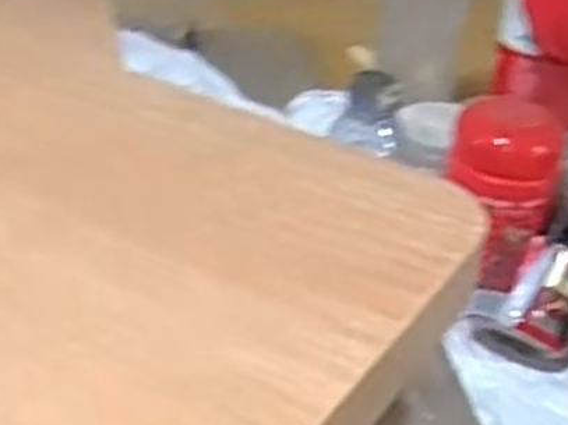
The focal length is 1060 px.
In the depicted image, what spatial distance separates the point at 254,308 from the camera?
27.6cm

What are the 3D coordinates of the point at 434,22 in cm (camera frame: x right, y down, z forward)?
(12.3, -15.4, 84.9)

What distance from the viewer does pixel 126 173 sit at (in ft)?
1.071

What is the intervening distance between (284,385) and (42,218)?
0.303 ft

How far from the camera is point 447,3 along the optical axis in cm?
84.2

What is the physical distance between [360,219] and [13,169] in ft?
0.345

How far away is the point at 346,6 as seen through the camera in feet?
4.165

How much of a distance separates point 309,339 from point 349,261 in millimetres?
35

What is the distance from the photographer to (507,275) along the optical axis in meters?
0.707

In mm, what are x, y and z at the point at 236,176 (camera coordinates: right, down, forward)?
(-14, -11, 329)

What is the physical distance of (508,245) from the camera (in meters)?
0.706

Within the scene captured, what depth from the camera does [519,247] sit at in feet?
2.313

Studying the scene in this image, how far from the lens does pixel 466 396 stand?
0.689 metres

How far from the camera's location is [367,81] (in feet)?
2.120

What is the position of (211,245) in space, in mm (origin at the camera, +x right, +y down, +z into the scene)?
(-20, 9, 297)

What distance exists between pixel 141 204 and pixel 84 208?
1.6cm
